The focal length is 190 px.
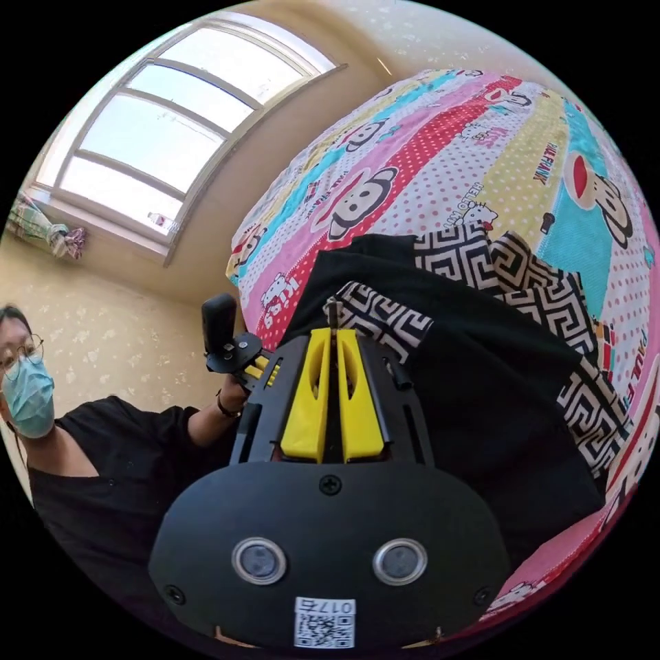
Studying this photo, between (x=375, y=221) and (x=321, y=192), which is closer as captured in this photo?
(x=375, y=221)

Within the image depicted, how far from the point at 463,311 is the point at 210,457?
0.554m

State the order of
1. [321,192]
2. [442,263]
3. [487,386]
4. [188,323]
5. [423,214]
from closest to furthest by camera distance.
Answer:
[487,386] < [442,263] < [423,214] < [321,192] < [188,323]

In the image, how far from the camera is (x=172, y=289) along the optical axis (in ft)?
3.567

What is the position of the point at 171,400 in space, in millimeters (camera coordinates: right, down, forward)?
(-777, 310, 719)

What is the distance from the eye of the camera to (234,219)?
1006 millimetres

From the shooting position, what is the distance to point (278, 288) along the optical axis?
383 millimetres

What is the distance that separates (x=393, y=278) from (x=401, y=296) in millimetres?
26

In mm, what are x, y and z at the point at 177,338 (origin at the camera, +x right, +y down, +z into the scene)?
(-961, 12, 987)

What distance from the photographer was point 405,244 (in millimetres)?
206

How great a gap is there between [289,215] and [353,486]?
1.972 ft

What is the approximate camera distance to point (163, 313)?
3.264ft

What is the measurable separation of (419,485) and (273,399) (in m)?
0.061

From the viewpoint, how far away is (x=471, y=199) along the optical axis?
179mm

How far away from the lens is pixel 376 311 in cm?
17.7

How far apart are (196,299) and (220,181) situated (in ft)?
2.793

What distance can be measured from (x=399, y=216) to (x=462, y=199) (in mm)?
97

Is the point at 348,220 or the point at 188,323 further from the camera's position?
the point at 188,323

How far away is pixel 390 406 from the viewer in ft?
0.235

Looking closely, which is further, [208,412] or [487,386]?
[208,412]

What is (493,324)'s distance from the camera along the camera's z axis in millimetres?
132

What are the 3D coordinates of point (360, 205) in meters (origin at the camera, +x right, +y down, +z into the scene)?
(0.055, -0.242, 0.307)

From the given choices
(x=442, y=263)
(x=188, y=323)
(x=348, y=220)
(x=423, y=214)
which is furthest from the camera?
(x=188, y=323)
